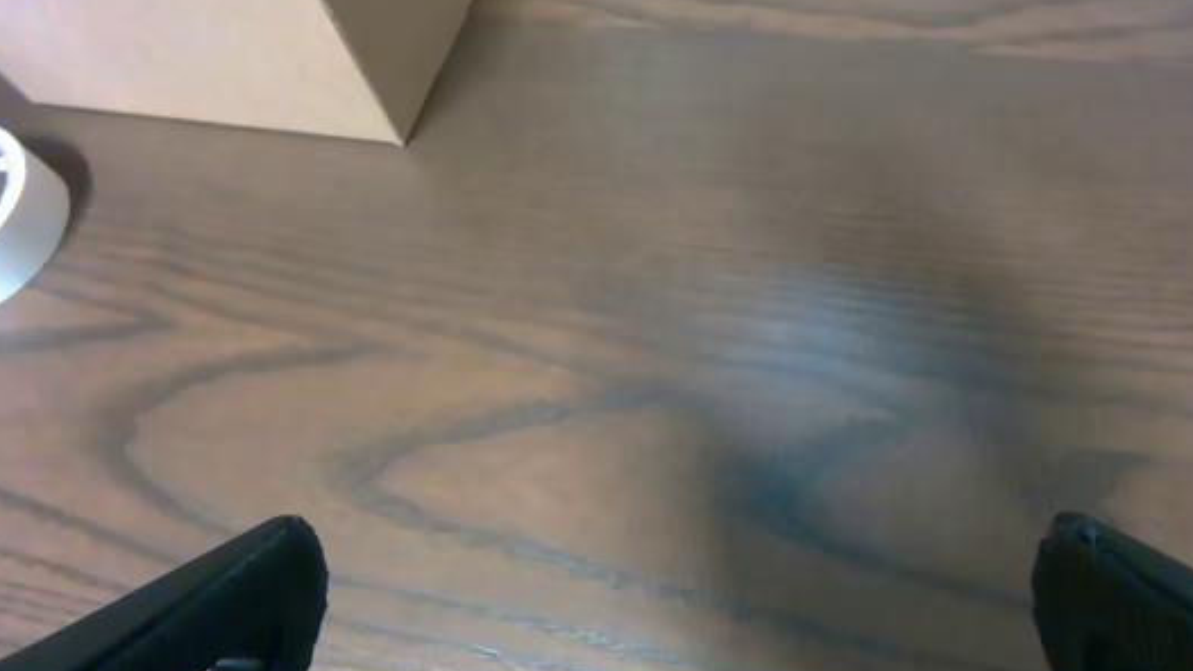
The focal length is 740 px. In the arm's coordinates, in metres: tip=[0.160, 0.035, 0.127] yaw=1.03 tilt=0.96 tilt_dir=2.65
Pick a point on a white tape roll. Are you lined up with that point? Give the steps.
White tape roll: at (10, 243)
Going straight down, the gripper lands at: (703, 665)
Error right in the image ≈ -0.270 m
Error up in the image ≈ 0.147 m
Image right, in the arm's axes = (cos(yaw), sin(yaw)) = (cos(1.03), sin(1.03)) = (0.515, 0.857)
Image up, in the arm's axes = (-sin(yaw), cos(yaw)) = (-0.857, 0.515)
Move = error right × image right + error up × image up = -0.270 × (0.515, 0.857) + 0.147 × (-0.857, 0.515) = (-0.265, -0.156) m
Target = tip + move = (0.160, 0.035) + (-0.265, -0.156) = (-0.105, -0.121) m
Distance to move = √((-0.265)² + (-0.156)²) = 0.308 m
Lined up (within 0.02 m)? 0.308 ≥ 0.02, so no
